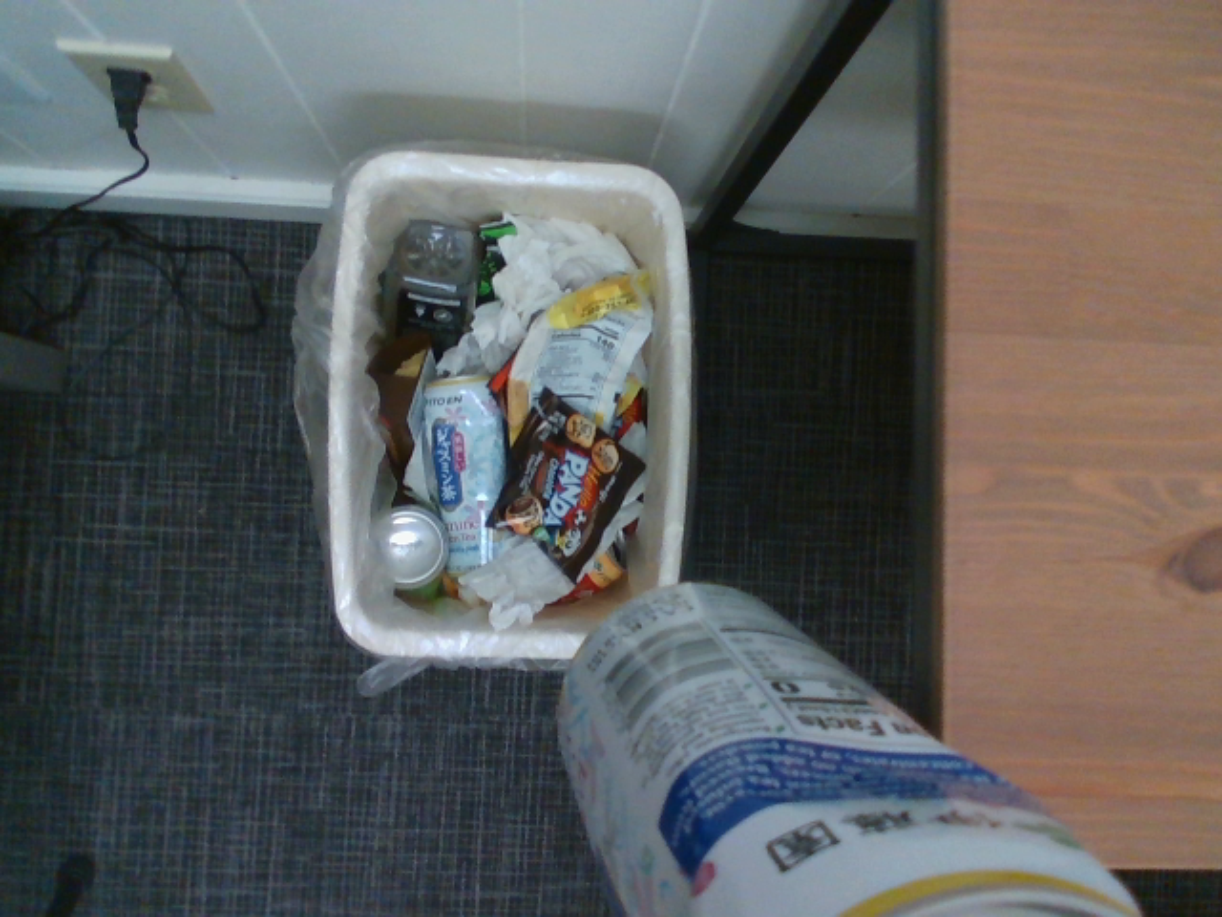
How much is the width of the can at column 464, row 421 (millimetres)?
Looks like 56 mm.
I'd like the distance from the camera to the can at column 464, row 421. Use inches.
That's 31.7 in.
